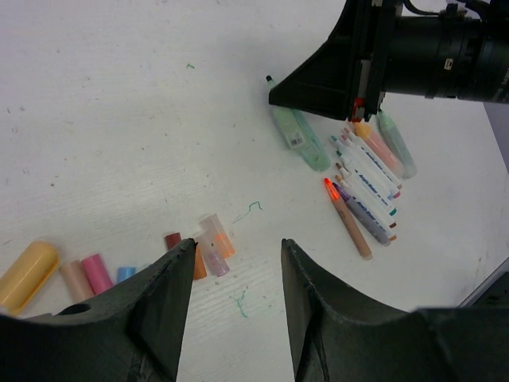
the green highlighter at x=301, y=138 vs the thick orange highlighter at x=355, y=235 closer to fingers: the green highlighter
